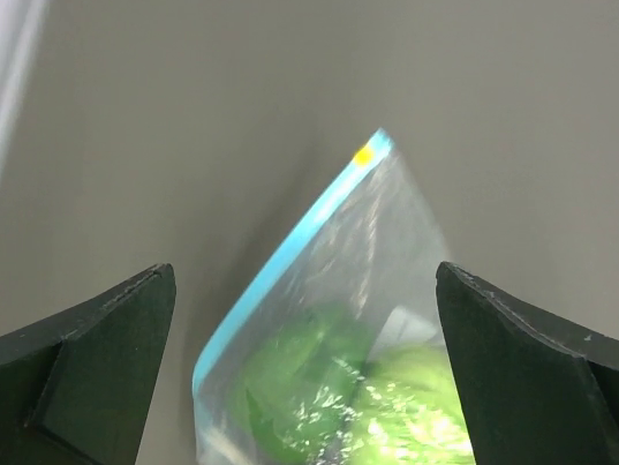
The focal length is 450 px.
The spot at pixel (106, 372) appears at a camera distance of 9.9 cm.
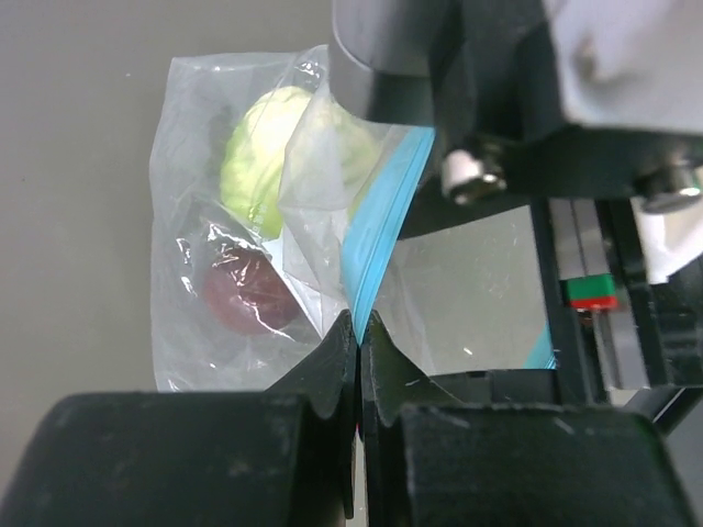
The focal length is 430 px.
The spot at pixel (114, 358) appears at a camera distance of 29.1 cm.
